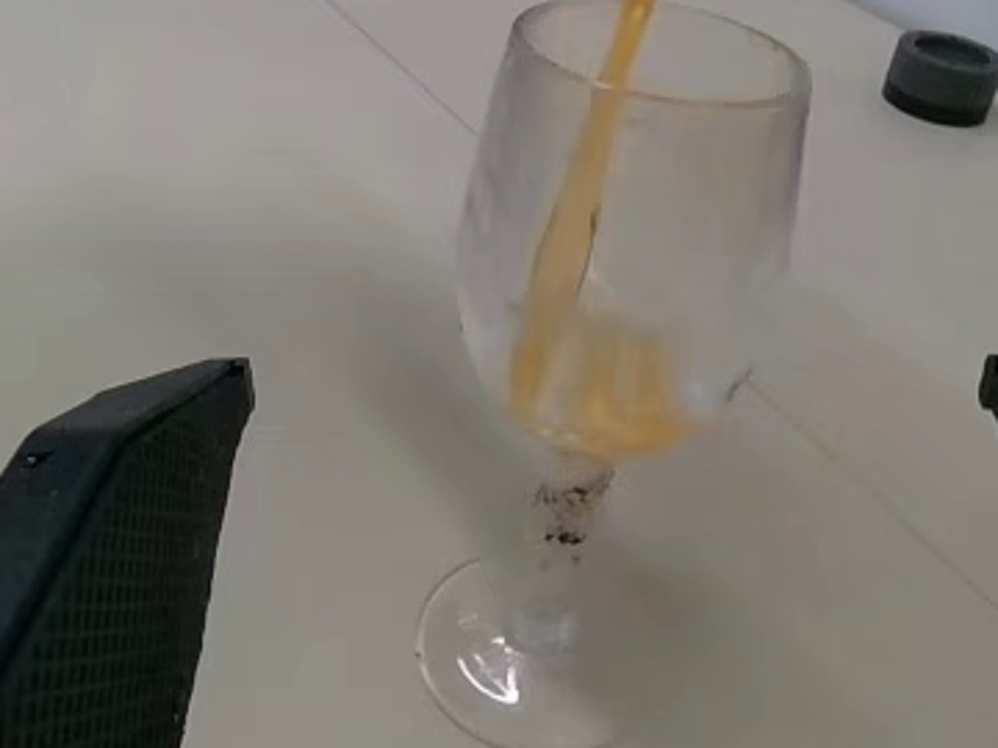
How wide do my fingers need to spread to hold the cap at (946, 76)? About 6.1 centimeters.
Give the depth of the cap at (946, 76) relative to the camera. It's roughly 62.2 centimeters from the lens.
